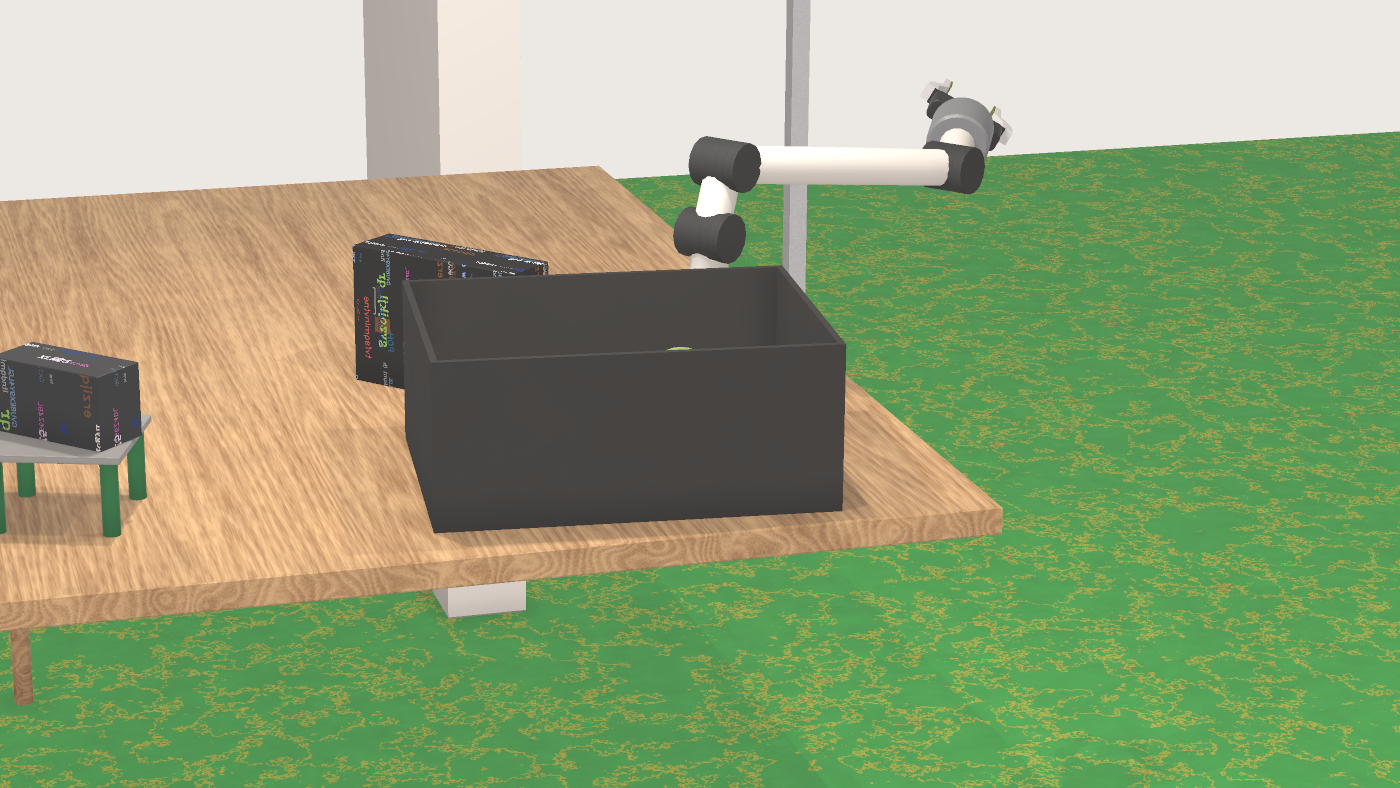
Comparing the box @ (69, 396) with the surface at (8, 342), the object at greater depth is the surface at (8, 342).
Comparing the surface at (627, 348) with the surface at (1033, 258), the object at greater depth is the surface at (1033, 258).
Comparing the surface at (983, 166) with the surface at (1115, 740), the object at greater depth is the surface at (1115, 740).
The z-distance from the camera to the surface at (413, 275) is 3.32 meters.
